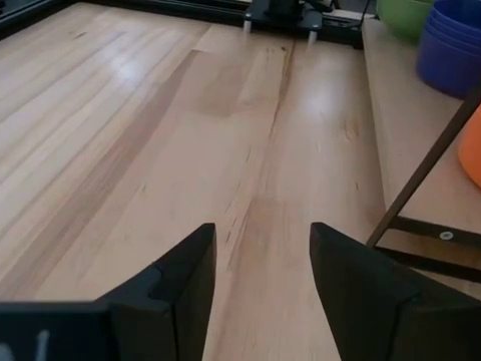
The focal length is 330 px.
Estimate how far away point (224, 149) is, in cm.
31.0
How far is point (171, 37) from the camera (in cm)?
48.9
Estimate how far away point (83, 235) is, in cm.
22.9
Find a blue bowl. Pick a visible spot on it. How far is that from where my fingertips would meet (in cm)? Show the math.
Where the fingertips would meet: pixel (266, 240), depth ≈ 11.0 cm
Blue bowl: pixel (450, 68), depth ≈ 31.4 cm
Ahead = object depth - fingertip depth = 31.4 - 11.0 = 20.4 cm
Right of the fingertips ≈ 19.9 cm
Down from the fingertips ≈ -13.2 cm
Straight-line distance = sqrt(ahead^2 + right^2 + down^2) = sqrt(20.4^2 + 19.9^2 + (-13.2)^2) = 31.4 cm
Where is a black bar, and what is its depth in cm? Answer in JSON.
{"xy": [457, 271], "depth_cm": 23.3}
